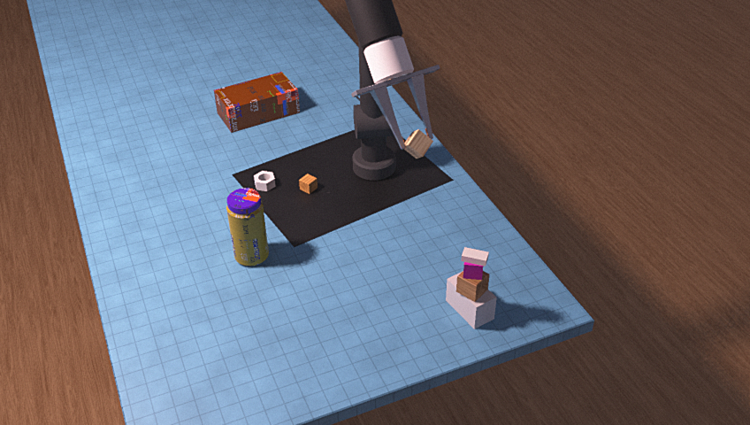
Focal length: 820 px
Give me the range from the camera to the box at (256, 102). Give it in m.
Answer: 1.82
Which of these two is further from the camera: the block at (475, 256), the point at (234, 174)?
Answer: point at (234, 174)
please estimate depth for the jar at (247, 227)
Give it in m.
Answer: 1.43
